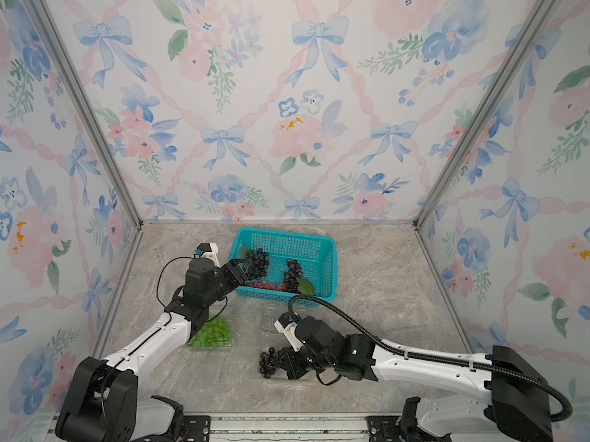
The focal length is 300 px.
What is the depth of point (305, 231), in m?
1.207
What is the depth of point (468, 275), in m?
0.981
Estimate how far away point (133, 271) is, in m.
1.082
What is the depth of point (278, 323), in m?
0.737
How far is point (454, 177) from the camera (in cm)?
105.5
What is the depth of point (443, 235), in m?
1.112
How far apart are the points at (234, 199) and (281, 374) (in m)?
0.675
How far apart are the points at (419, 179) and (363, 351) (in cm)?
80.4
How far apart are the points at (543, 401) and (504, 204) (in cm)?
59.5
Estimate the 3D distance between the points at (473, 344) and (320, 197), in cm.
72.3
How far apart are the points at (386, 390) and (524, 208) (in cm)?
60.8
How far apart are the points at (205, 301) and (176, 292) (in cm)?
7.0
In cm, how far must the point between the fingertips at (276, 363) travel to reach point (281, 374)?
10.0
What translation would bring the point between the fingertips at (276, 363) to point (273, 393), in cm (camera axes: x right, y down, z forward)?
-0.7, 10.1, 4.3
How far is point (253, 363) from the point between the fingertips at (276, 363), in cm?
11.7
